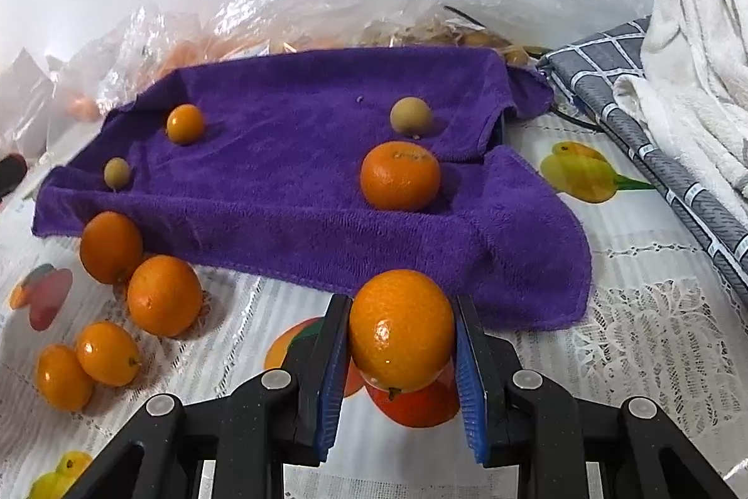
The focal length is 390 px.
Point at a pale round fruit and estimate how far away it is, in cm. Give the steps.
Location: (409, 115)
Opposite edges: (390, 116), (432, 116)
Size in the image = 432 - 390 = 42 px
True size ≈ 2.7 cm
Depth = focal length × true size / size in the image = 390 × 2.7 / 42 = 25.1 cm
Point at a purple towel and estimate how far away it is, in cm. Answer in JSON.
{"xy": [259, 226], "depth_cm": 16.8}
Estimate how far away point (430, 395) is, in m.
0.134
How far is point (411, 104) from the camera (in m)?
0.247
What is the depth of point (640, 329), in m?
0.142
